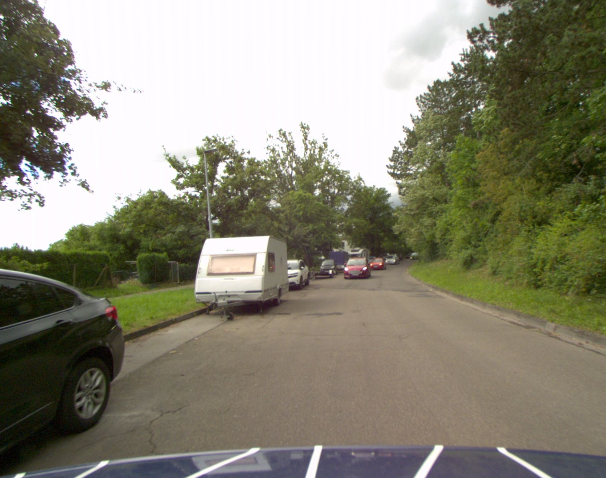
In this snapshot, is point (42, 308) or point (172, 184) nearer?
point (42, 308)

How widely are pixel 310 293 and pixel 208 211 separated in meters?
6.30

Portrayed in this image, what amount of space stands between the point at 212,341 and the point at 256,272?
3334 mm

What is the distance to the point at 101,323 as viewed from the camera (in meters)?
4.03

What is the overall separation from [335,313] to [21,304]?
9.35m

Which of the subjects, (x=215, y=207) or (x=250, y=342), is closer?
(x=250, y=342)

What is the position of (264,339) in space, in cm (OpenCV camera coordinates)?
(-84, 224, 781)

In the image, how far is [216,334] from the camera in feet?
28.2

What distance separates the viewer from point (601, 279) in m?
6.83

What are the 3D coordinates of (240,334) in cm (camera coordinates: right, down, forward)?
(-147, 230, 845)

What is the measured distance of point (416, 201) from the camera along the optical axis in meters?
33.6

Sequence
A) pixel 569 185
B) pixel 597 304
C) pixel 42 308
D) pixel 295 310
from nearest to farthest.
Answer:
pixel 42 308
pixel 597 304
pixel 295 310
pixel 569 185

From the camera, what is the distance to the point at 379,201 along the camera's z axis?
6594cm

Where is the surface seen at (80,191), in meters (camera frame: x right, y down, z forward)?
(-3.55, -0.75, 5.98)

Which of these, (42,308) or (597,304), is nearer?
(42,308)

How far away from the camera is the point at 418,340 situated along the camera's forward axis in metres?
7.37

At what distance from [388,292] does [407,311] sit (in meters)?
6.79

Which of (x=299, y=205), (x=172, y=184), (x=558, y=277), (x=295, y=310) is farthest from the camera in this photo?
(x=299, y=205)

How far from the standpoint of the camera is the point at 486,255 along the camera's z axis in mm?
16658

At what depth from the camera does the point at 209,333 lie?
871 centimetres

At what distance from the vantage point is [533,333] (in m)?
7.08

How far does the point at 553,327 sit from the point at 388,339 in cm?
338

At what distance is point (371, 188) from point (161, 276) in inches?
1893
